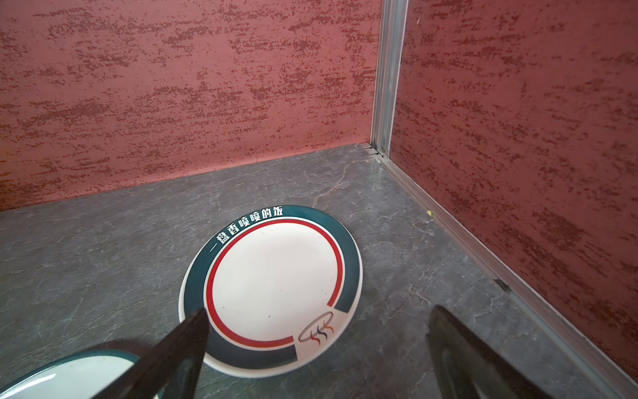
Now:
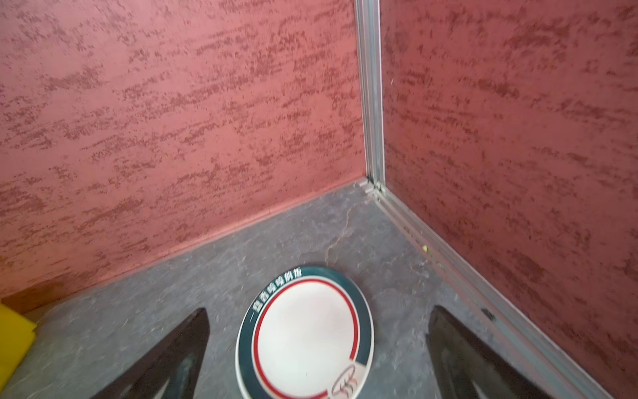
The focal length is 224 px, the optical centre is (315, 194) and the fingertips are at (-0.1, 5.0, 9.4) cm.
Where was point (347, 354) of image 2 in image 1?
[324, 300]
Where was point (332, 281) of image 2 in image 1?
[318, 224]
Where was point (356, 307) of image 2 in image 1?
[343, 253]
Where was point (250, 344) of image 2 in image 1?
[203, 276]
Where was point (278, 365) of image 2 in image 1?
[235, 304]
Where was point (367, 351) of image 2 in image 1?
[350, 299]
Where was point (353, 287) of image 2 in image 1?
[342, 231]
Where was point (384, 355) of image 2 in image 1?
[371, 308]
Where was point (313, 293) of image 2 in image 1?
[294, 234]
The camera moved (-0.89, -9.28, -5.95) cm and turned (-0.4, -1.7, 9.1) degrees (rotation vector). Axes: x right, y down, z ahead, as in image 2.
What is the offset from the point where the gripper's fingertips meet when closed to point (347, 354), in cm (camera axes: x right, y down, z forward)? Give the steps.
In image 1: (324, 300)
Lens distortion: small, but non-square pixels can throw off triangulation
Depth: about 27.5 cm
Right of the camera: about 3.9 cm
Down from the camera: about 18.5 cm
Offset = (right, down, depth) - fingertips = (3.9, 18.5, 27.5) - (-0.1, 5.0, 9.4) = (4.0, 13.5, 18.1) cm
Is that point where the fingertips would close? no
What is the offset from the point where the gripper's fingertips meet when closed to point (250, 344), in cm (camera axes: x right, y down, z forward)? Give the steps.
In image 1: (203, 276)
Lens distortion: small, but non-square pixels can throw off triangulation
Depth: about 30.5 cm
Right of the camera: about -8.9 cm
Down from the camera: about 19.2 cm
Offset = (right, down, depth) - fingertips = (-8.9, 19.2, 30.5) - (-0.1, 5.0, 9.4) = (-8.8, 14.2, 21.1) cm
Is that point where the fingertips would close? no
